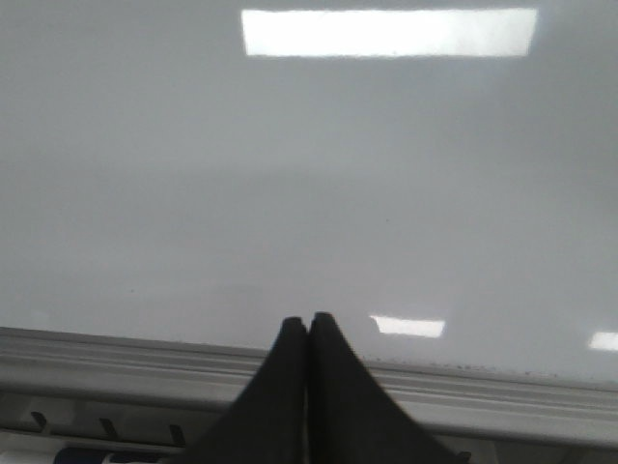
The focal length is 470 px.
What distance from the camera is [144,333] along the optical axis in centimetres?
25.7

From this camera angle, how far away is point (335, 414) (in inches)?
2.91

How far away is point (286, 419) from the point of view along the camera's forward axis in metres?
0.072

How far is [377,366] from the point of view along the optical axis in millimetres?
247

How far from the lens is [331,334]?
102 millimetres

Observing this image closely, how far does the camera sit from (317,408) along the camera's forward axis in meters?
0.090

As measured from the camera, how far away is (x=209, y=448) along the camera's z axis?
0.064 metres

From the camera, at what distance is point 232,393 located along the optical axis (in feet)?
0.779

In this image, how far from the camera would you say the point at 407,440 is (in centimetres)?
6.7
